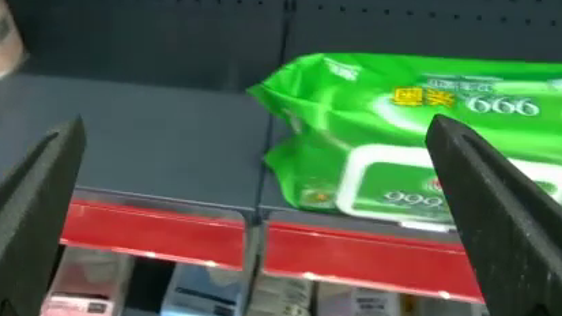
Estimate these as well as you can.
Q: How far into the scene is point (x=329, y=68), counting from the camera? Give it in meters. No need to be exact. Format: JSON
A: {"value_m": 0.27}
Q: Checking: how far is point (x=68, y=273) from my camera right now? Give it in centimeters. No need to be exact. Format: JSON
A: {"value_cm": 67}
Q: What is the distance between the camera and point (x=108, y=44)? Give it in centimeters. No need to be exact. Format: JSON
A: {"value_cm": 45}
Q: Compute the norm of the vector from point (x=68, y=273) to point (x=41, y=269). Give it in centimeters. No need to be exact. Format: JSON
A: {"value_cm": 66}
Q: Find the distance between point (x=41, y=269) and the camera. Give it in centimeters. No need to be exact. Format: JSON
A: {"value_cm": 9}
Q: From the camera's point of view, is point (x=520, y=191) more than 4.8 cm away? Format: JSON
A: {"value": true}
